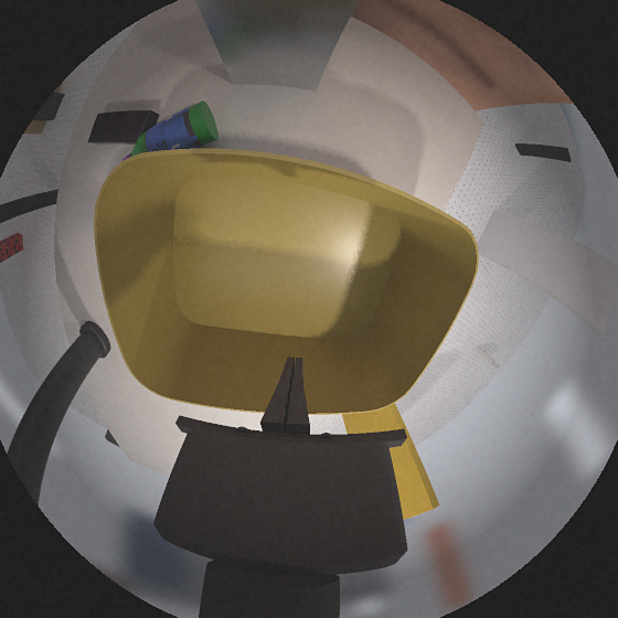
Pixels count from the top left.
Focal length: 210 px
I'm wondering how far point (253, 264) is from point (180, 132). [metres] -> 0.194
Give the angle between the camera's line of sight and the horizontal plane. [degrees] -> 59
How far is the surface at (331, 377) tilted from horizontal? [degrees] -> 90
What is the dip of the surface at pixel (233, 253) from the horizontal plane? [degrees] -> 0
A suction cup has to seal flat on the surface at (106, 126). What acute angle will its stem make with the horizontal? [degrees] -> 90
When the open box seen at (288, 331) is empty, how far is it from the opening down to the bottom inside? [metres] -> 0.146
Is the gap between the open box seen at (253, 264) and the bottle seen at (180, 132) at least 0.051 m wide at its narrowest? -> nope
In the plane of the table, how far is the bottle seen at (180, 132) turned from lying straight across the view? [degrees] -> 13
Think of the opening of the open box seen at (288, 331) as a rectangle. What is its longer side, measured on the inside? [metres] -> 0.322
